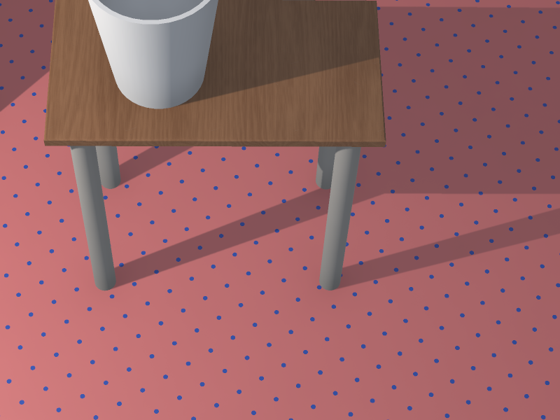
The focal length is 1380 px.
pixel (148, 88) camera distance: 33.6 inches
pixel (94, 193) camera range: 36.6 inches
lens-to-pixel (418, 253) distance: 42.4 inches
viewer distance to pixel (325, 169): 42.5 inches
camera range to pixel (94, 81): 34.9 inches
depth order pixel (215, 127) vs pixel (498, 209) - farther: Pixel (498, 209)
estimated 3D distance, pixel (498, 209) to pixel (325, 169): 5.7 inches
